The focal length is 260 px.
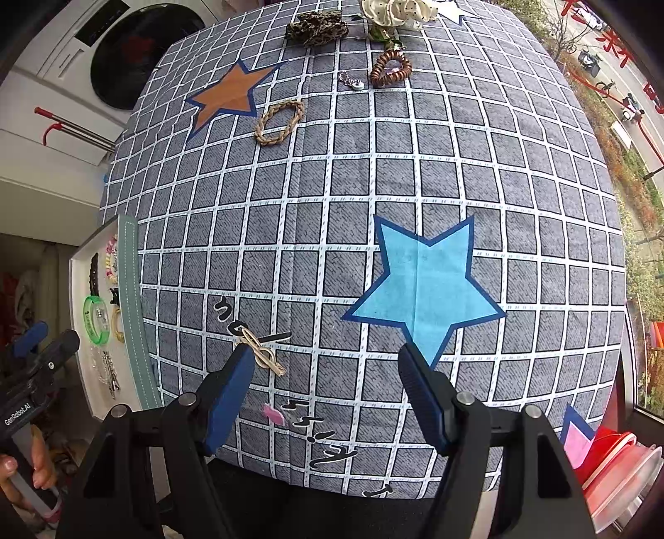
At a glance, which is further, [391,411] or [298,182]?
[298,182]

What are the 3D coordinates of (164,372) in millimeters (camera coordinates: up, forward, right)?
(-109, 255, -197)

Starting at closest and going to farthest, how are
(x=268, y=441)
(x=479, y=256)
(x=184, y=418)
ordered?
(x=184, y=418)
(x=479, y=256)
(x=268, y=441)

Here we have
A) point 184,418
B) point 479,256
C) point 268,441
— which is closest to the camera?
point 184,418

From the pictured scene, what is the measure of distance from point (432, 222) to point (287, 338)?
0.159 metres

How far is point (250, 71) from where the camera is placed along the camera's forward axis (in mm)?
254

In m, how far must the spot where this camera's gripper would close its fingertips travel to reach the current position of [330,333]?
0.083

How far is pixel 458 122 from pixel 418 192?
0.098m

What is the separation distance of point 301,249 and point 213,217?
0.108m

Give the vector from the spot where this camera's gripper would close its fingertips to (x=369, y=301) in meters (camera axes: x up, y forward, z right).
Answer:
(0.022, 0.076, 0.035)

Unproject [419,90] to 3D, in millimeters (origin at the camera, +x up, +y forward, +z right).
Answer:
(204, 200, 100)

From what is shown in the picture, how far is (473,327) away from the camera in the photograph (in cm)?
18.4

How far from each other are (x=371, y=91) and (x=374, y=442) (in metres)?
0.348

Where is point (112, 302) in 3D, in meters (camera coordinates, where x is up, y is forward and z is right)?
(-0.028, 0.264, -0.297)

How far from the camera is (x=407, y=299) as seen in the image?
0.199 m

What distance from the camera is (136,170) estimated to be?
297mm

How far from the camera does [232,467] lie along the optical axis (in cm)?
22.9

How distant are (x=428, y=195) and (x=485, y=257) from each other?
0.072 metres

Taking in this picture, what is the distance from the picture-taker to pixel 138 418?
6.1cm

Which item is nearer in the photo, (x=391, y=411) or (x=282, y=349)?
(x=391, y=411)

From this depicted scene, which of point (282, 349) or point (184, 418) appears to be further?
point (282, 349)

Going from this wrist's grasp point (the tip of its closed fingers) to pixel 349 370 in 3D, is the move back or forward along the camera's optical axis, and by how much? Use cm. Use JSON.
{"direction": "forward", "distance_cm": 7.6}

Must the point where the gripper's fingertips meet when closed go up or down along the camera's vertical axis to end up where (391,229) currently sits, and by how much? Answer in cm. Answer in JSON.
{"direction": "up", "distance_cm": 8.1}

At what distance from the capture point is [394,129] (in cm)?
20.7

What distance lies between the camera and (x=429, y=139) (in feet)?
0.653

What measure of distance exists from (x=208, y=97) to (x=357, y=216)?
0.961ft

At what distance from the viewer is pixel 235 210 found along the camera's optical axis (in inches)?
9.45
